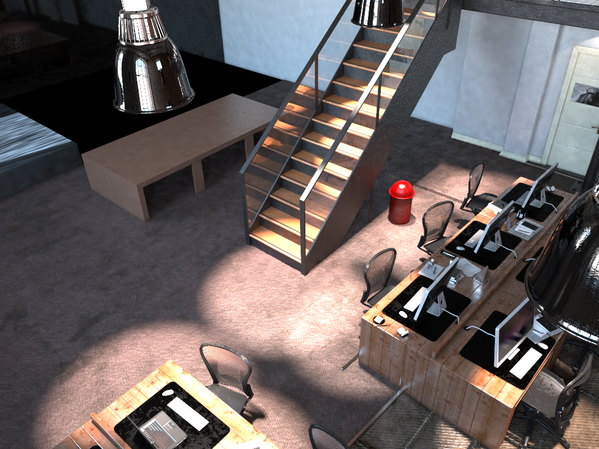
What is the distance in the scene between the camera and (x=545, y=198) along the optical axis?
7.47m

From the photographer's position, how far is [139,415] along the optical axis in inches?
188

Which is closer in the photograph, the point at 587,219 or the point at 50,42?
the point at 587,219

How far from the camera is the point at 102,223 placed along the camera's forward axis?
865 cm

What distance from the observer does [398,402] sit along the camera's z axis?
5712 millimetres

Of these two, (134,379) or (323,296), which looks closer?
(134,379)

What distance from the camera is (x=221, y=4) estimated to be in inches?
563

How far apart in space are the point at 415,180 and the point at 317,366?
4665 millimetres

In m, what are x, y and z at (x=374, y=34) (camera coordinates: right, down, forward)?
(1.18, -3.01, 8.22)

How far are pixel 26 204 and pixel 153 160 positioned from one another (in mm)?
2468

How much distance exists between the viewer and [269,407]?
568cm

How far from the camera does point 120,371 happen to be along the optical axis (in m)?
6.12

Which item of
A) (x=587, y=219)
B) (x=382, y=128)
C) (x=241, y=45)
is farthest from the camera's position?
(x=241, y=45)

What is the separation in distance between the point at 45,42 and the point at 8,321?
7.06 metres

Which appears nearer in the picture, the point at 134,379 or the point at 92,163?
the point at 134,379

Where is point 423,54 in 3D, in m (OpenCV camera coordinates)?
(1.86, -2.55, 7.76)

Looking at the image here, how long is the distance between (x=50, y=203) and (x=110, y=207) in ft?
3.73

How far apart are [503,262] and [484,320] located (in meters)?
1.10

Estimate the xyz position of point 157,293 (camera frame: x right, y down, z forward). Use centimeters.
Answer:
(-198, 96, 721)

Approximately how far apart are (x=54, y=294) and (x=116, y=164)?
2.52 meters

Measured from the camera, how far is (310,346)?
637 centimetres

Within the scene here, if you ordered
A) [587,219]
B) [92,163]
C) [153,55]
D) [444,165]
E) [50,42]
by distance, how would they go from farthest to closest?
1. [50,42]
2. [444,165]
3. [92,163]
4. [153,55]
5. [587,219]

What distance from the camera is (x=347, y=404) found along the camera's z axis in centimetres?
570
